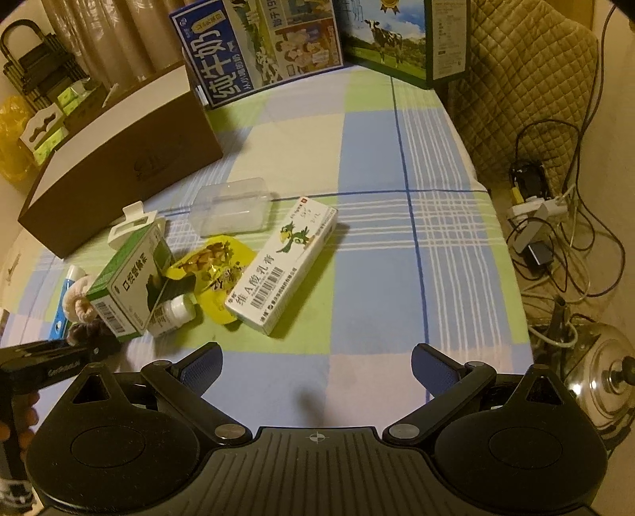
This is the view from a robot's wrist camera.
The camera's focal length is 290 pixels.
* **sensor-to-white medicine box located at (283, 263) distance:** 242 millimeters
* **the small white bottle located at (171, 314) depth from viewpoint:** 245 millimeters
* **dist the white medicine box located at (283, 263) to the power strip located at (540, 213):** 543 millimeters
